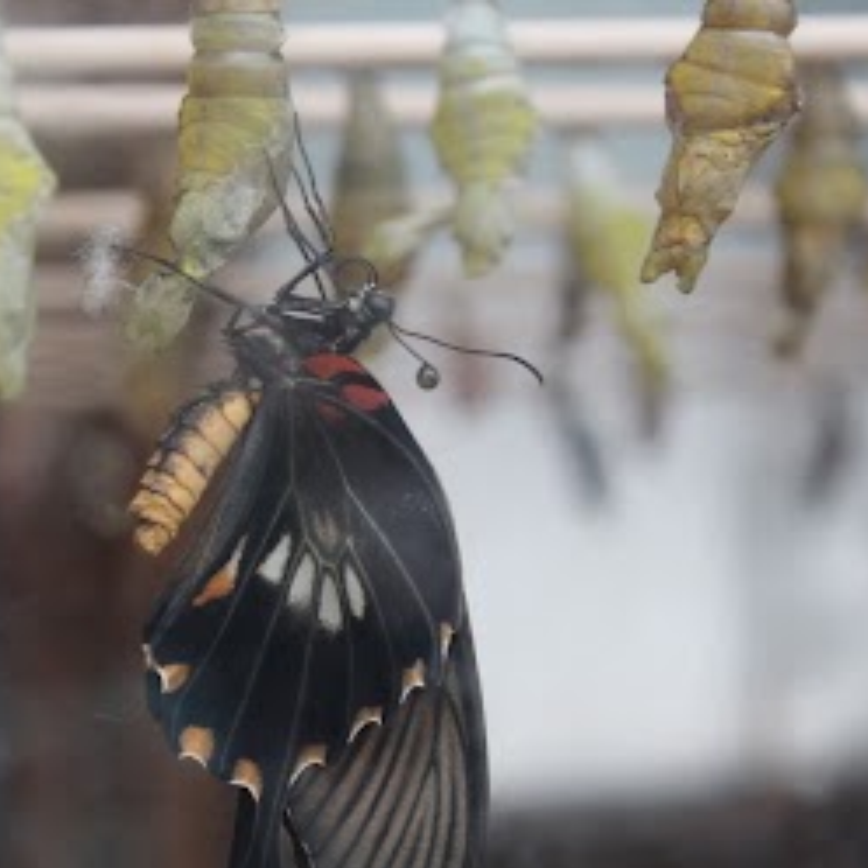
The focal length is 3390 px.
Tell me the actual length of the yellow chrysalis at x=614, y=264.
4.0 cm
Can I get the width of the pupa casing at x=817, y=201?
1.2 cm
How long would the pupa casing at x=817, y=201 be if I held it up to a ruler?
3.7 cm
What's the z-distance of the yellow chrysalis at x=614, y=264 from the camera?
45.8 cm
